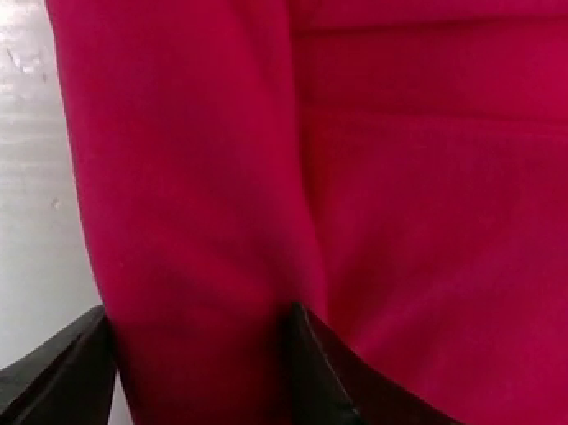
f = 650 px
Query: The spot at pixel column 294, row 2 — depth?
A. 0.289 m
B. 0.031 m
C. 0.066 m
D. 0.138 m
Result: D
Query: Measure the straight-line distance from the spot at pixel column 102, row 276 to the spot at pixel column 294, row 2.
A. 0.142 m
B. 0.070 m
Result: B
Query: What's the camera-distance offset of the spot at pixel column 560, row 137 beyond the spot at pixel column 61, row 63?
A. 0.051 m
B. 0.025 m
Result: B
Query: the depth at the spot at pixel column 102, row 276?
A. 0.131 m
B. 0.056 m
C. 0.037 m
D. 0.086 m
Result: A
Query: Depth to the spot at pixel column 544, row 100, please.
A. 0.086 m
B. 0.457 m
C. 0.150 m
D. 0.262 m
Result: C
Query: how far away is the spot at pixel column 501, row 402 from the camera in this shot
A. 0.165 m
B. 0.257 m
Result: A
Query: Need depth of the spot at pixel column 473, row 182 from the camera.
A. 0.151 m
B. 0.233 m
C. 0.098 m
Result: A
